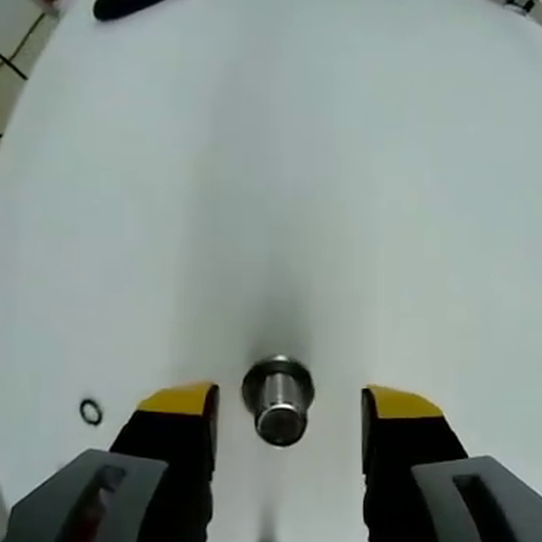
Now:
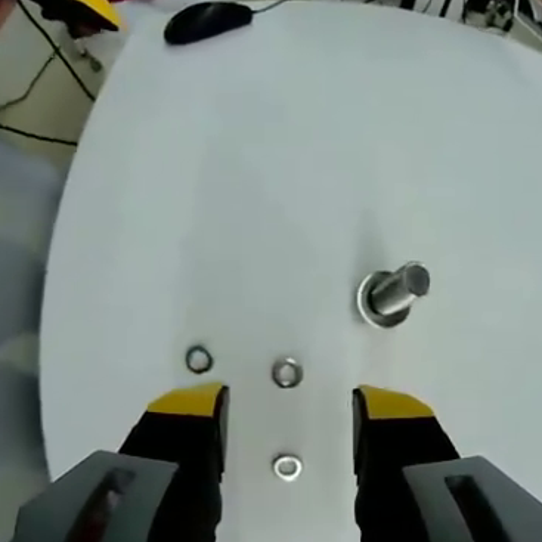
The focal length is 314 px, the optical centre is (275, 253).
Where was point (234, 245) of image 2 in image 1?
[120, 284]
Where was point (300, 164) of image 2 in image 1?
[208, 179]
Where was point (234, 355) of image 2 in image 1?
[119, 404]
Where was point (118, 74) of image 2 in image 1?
[49, 54]
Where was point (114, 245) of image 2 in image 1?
[18, 269]
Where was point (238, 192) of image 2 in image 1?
[131, 216]
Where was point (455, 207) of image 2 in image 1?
[415, 247]
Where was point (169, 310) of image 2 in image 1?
[62, 348]
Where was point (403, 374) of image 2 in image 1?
[302, 452]
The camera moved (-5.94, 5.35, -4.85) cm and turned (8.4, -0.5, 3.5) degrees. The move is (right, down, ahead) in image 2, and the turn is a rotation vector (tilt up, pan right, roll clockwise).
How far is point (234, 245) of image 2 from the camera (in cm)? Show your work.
Match in image 1: (120, 284)
Lens distortion: too large to triangulate
Depth ≈ 21.3 cm
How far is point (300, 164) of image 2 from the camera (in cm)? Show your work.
Match in image 1: (208, 179)
Lens distortion: small
Without the rotation = (208, 179) rotated by (-8.4, 0.5, -3.5) degrees = (209, 230)
Parallax in x = 209 - 300 = -91 px
Pixels from centre = 209 - 275 = -66 px
Depth = (focal length * move right - pixels from centre * move ahead) / parallax = (314 * (-5.94) - (-66) * (-4.85)) / (-91) = (-1865.16 - 320.1) / (-91) = -2185.26 / (-91) = 24.0 cm
